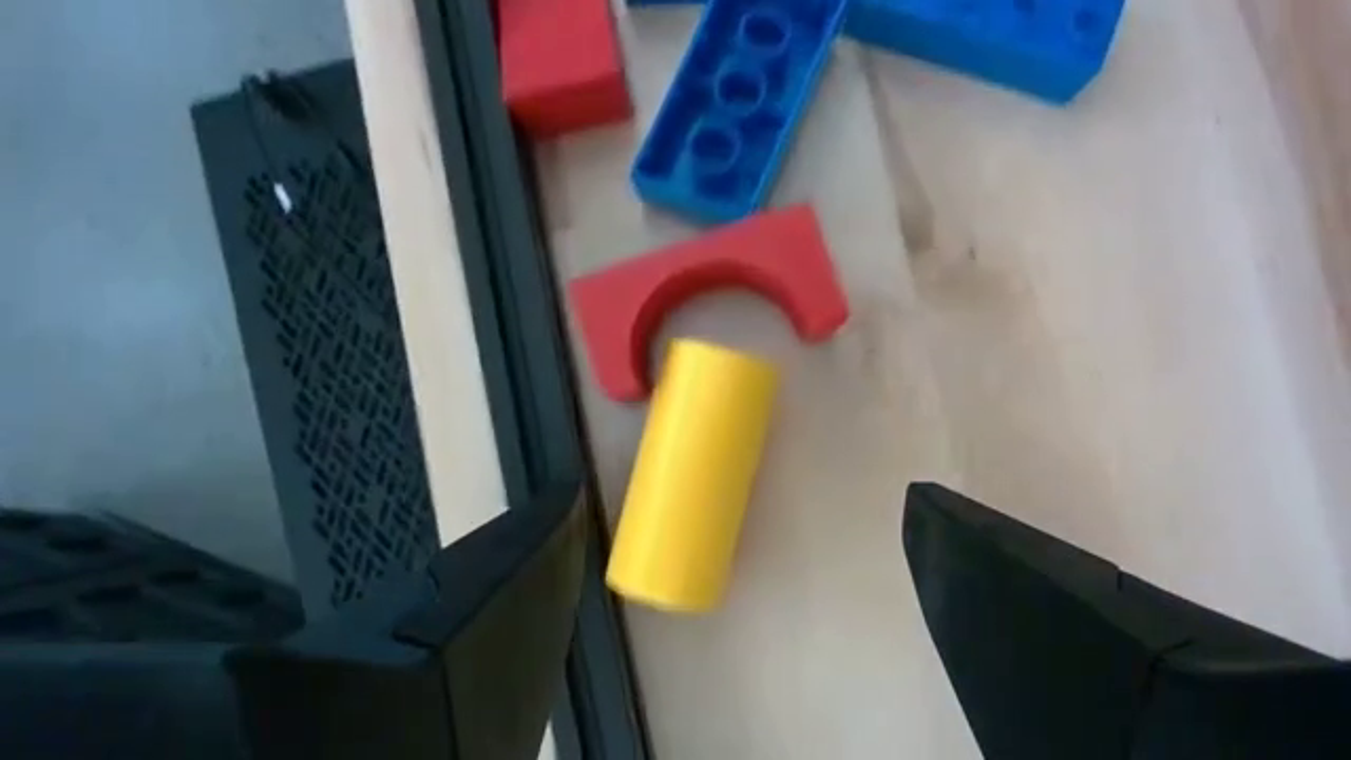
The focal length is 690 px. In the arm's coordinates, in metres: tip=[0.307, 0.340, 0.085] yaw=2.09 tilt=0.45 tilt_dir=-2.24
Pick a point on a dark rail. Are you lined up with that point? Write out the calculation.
Dark rail: at (507, 317)
Where the gripper would land: (771, 475)
Error right in the image ≈ -0.065 m
Error up in the image ≈ 0.041 m
Image right, in the arm's axes = (cos(yaw), sin(yaw)) = (cos(2.09), sin(2.09)) = (-0.496, 0.868)
Image up, in the arm's axes = (-sin(yaw), cos(yaw)) = (-0.868, -0.496)
Move = error right × image right + error up × image up = -0.065 × (-0.496, 0.868) + 0.041 × (-0.868, -0.496) = (-0.003, -0.077) m
Target = tip + move = (0.307, 0.340) + (-0.003, -0.077) = (0.304, 0.263) m
Distance to move = √((-0.003)² + (-0.077)²) = 0.077 m
Lined up (within 0.02 m)? 0.077 ≥ 0.02, so no
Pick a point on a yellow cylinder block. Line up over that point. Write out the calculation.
Yellow cylinder block: at (691, 473)
Where the gripper would land: (771, 475)
Error right in the image ≈ -0.017 m
Error up in the image ≈ 0.003 m
Image right, in the arm's axes = (cos(yaw), sin(yaw)) = (cos(2.09), sin(2.09)) = (-0.496, 0.868)
Image up, in the arm's axes = (-sin(yaw), cos(yaw)) = (-0.868, -0.496)
Move = error right × image right + error up × image up = -0.017 × (-0.496, 0.868) + 0.003 × (-0.868, -0.496) = (0.006, -0.016) m
Target = tip + move = (0.307, 0.340) + (0.006, -0.016) = (0.313, 0.324) m
Distance to move = √(0.006² + (-0.016)²) = 0.017 m
Lined up before moving (within 0.02 m)? 0.017 < 0.02, so yes
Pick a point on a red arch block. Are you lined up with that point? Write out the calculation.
Red arch block: at (703, 279)
Where the gripper would land: (771, 475)
Error right in the image ≈ -0.015 m
Error up in the image ≈ 0.049 m
Image right, in the arm's axes = (cos(yaw), sin(yaw)) = (cos(2.09), sin(2.09)) = (-0.496, 0.868)
Image up, in the arm's axes = (-sin(yaw), cos(yaw)) = (-0.868, -0.496)
Move = error right × image right + error up × image up = -0.015 × (-0.496, 0.868) + 0.049 × (-0.868, -0.496) = (-0.035, -0.037) m
Target = tip + move = (0.307, 0.340) + (-0.035, -0.037) = (0.272, 0.303) m
Distance to move = √((-0.035)² + (-0.037)²) = 0.051 m
Lined up (within 0.02 m)? 0.051 ≥ 0.02, so no
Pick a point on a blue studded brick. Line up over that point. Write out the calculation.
Blue studded brick: at (739, 106)
Where the gripper would land: (771, 475)
Error right in the image ≈ -0.006 m
Error up in the image ≈ 0.093 m
Image right, in the arm's axes = (cos(yaw), sin(yaw)) = (cos(2.09), sin(2.09)) = (-0.496, 0.868)
Image up, in the arm's axes = (-sin(yaw), cos(yaw)) = (-0.868, -0.496)
Move = error right × image right + error up × image up = -0.006 × (-0.496, 0.868) + 0.093 × (-0.868, -0.496) = (-0.078, -0.051) m
Target = tip + move = (0.307, 0.340) + (-0.078, -0.051) = (0.229, 0.289) m
Distance to move = √((-0.078)² + (-0.051)²) = 0.093 m
Lined up before moving (within 0.02 m)? 0.093 ≥ 0.02, so no
